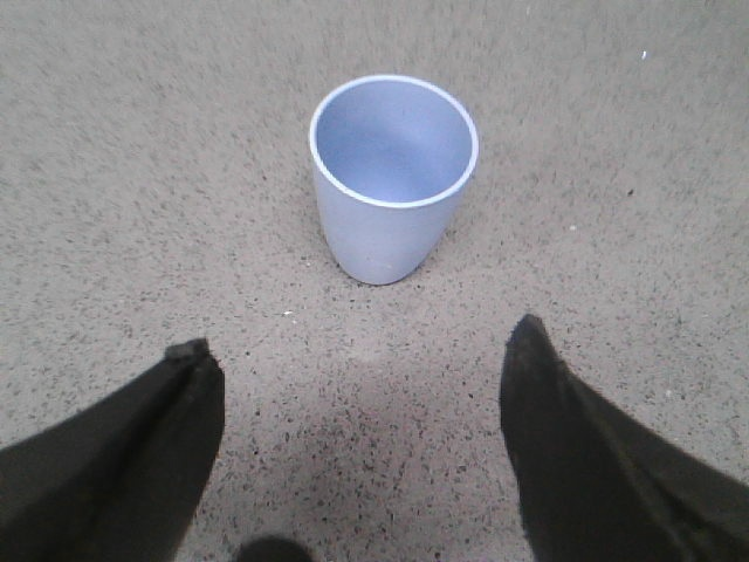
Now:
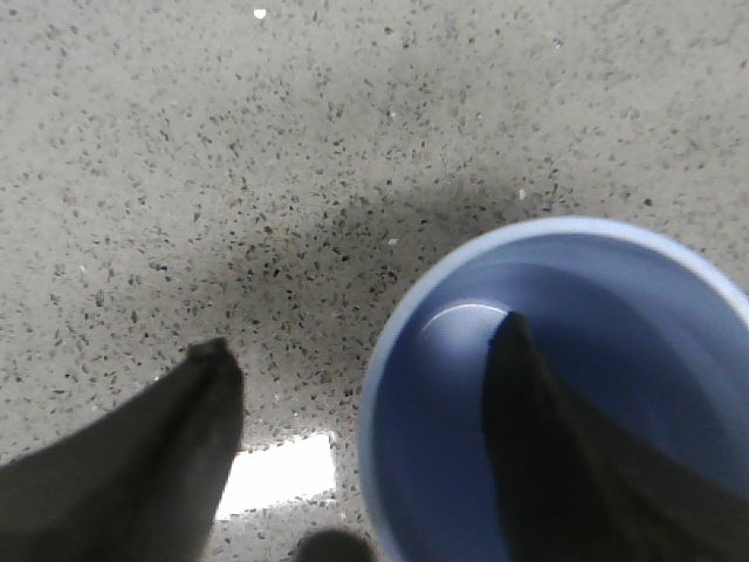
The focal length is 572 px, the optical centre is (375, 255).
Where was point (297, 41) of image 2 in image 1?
[289, 98]
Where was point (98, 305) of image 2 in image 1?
[162, 208]
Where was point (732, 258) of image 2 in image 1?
[521, 202]
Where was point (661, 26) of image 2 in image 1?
[478, 102]
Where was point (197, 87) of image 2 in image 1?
[233, 113]
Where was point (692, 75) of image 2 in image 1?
[495, 123]
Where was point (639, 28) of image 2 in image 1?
[467, 103]
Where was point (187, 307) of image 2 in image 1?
[214, 211]
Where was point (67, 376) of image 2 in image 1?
[137, 243]
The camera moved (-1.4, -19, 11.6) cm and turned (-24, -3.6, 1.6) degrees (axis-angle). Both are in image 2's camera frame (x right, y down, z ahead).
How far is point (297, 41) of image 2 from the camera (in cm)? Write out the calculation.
Match in image 1: (289, 98)
Lens distortion: small
Corrected for the turn = (289, 98) rotated by (24, 3.6, -1.6) degrees = (300, -208)
Shift in y = -208 − 41 = -249 px
Pixels from centre = -208 − 255 = -463 px
Depth = (focal length × move down − pixels from centre × move ahead) ÷ shift = (572 × (-19) − (-463) × 11.6) ÷ (-249) = (-10868 − (-5370.8)) ÷ (-249) = -5497.2 ÷ (-249) = 22.1 cm
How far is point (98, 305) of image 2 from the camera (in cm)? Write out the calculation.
Match in image 1: (162, 208)
Lens distortion: small
Corrected for the turn = (162, 208) rotated by (24, 3.6, -1.6) degrees = (173, -47)
Shift in y = -47 − 305 = -352 px
Pixels from centre = -47 − 255 = -302 px
Depth = (focal length × move down − pixels from centre × move ahead) ÷ shift = (572 × (-19) − (-302) × 11.6) ÷ (-352) = (-10868 − (-3503.2)) ÷ (-352) = -7364.8 ÷ (-352) = 20.9 cm
